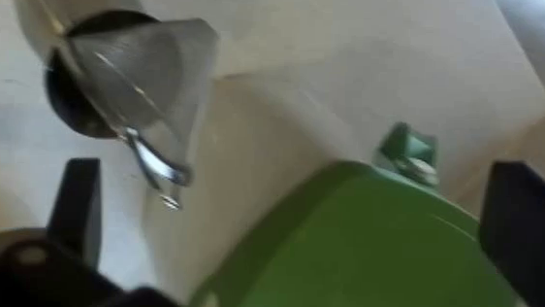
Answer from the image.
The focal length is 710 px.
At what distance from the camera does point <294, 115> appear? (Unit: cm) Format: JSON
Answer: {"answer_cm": 54.9}
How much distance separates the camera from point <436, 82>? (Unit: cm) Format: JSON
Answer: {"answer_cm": 73.3}
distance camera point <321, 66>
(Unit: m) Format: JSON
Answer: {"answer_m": 0.661}
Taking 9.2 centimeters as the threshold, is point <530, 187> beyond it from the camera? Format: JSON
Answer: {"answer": true}
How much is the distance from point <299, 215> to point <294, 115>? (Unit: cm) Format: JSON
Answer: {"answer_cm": 12.1}
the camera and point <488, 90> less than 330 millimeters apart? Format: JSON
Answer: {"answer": false}
